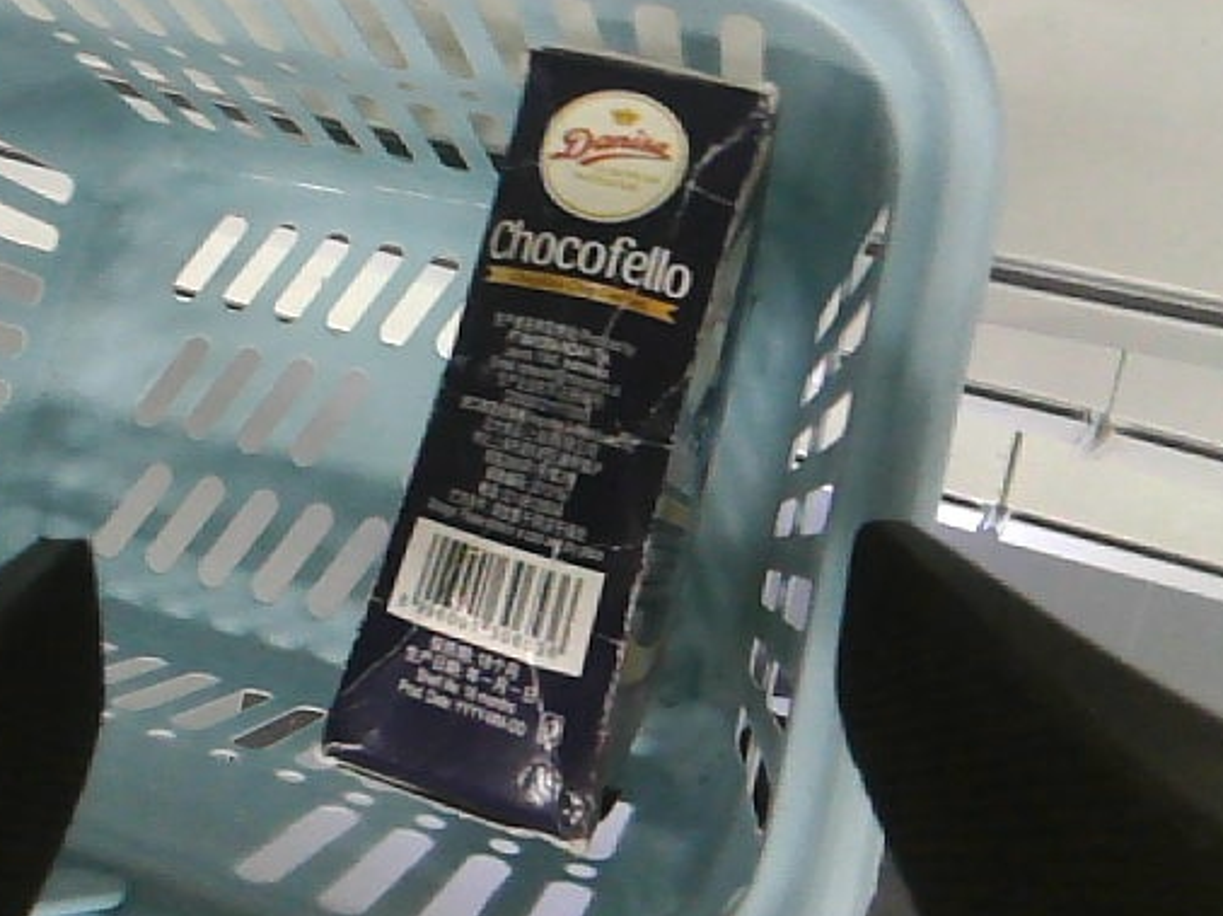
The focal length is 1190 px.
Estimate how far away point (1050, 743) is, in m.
0.08
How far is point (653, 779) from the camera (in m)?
0.30
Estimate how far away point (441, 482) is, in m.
0.18
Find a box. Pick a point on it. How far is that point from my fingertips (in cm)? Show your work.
Where the fingertips would meet: pixel (465, 619), depth ~ 12.0 cm
Box: pixel (576, 431), depth ~ 17.6 cm
Forward = object depth - fingertip depth = 17.6 - 12.0 = 5.6 cm
Right of the fingertips ~ 1.7 cm
Down from the fingertips ~ -1.4 cm
Distance = sqrt(forward**2 + right**2 + down**2) = sqrt(5.6**2 + 1.7**2 + (-1.4)**2) = 6.0 cm
